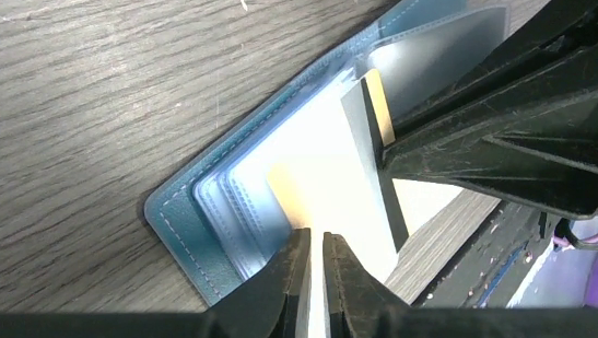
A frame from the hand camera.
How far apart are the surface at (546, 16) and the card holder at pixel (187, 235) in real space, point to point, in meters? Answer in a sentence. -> As the crow flies, the surface at (546, 16) to the card holder at pixel (187, 235) is 0.132 m.
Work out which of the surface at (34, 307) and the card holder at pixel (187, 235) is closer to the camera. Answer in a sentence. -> Of the surface at (34, 307) and the card holder at pixel (187, 235), the one in front from the camera's view is the surface at (34, 307).
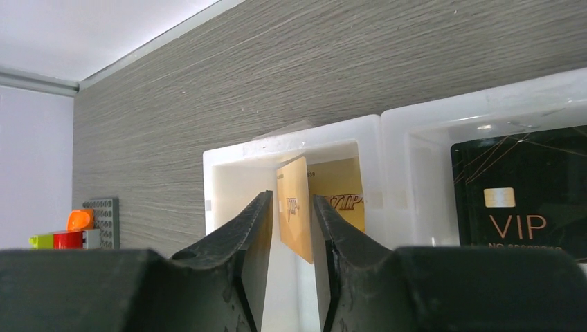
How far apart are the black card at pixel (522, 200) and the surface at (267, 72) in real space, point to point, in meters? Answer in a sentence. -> As the crow flies, the black card at pixel (522, 200) to the surface at (267, 72) is 0.213 m.
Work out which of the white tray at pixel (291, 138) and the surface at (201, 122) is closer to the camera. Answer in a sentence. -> Of the white tray at pixel (291, 138) and the surface at (201, 122), the one in front from the camera's view is the white tray at pixel (291, 138).
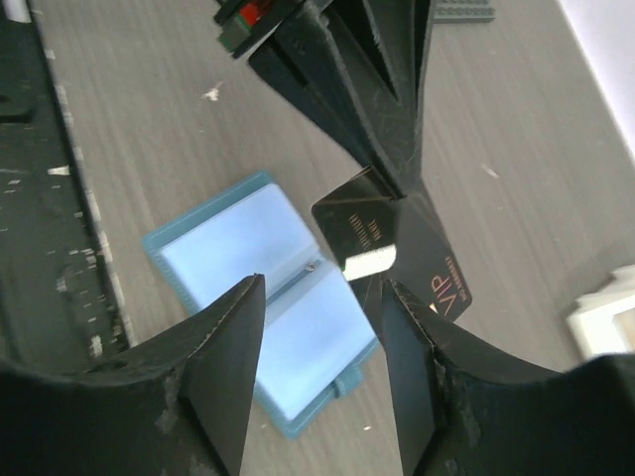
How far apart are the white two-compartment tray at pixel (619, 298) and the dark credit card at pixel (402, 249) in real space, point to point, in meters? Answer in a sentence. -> As the crow flies, the white two-compartment tray at pixel (619, 298) to the dark credit card at pixel (402, 249) is 0.339 m.
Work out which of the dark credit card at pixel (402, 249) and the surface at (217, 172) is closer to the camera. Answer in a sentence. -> Of the dark credit card at pixel (402, 249) and the surface at (217, 172), the one in front from the camera's view is the dark credit card at pixel (402, 249).
